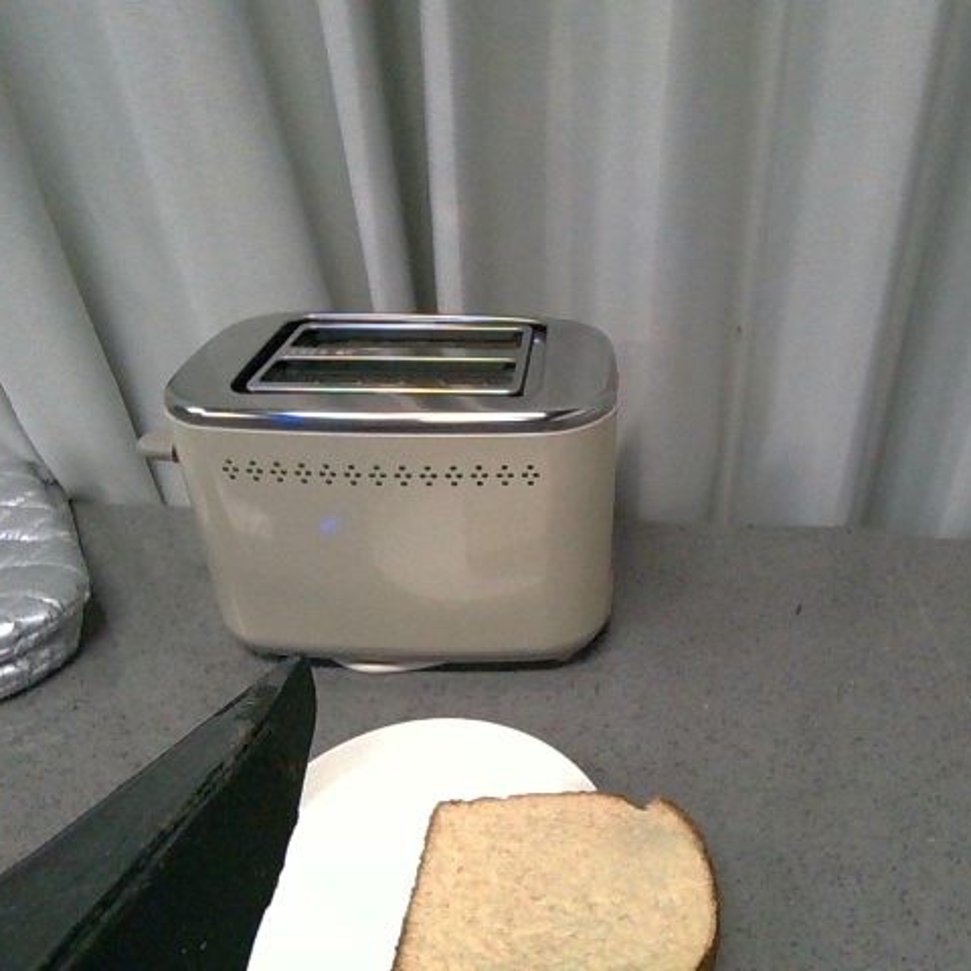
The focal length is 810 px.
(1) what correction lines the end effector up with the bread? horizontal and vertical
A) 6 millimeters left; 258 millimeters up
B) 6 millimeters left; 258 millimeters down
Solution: B
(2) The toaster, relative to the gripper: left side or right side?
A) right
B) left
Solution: B
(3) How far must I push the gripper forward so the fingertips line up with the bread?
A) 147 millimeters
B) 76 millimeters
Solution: A
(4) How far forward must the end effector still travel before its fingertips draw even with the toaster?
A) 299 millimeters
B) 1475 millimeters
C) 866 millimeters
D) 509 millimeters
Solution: A
